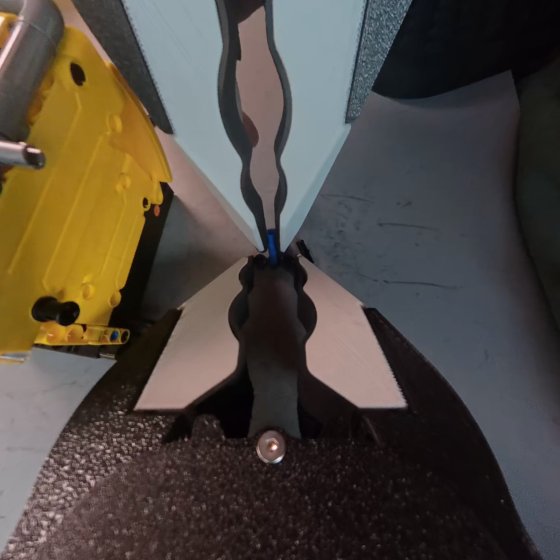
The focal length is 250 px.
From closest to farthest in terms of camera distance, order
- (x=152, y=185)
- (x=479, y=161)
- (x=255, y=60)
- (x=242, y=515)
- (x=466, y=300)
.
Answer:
(x=242, y=515), (x=152, y=185), (x=466, y=300), (x=479, y=161), (x=255, y=60)

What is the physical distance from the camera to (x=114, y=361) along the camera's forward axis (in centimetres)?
14.0

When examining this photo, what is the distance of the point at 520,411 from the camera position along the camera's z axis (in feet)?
0.438

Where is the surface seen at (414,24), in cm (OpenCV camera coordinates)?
(9.0, -17.1, 17.5)

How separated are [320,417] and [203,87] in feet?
0.348

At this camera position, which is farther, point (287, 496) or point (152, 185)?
point (152, 185)

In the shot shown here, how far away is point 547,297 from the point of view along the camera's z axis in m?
0.149

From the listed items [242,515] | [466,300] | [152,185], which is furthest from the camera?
[466,300]

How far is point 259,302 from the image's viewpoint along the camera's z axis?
149 mm

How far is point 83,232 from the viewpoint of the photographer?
0.087 m

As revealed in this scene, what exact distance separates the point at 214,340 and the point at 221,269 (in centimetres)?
7.8

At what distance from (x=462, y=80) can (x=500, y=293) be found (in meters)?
0.150

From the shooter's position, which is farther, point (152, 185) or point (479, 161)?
point (479, 161)

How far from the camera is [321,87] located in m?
0.079

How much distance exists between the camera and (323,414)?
7.3 centimetres

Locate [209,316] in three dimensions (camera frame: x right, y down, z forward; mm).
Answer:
(-26, 13, 91)

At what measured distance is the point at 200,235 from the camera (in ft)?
0.523

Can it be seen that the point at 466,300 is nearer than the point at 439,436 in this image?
No

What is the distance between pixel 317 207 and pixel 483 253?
105 millimetres

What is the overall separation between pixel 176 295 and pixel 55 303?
3.13 inches

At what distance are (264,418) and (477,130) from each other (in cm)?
23.2

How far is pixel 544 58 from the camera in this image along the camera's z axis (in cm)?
19.1

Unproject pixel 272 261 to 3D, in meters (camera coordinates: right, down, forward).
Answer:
(-0.004, -0.010, 0.145)
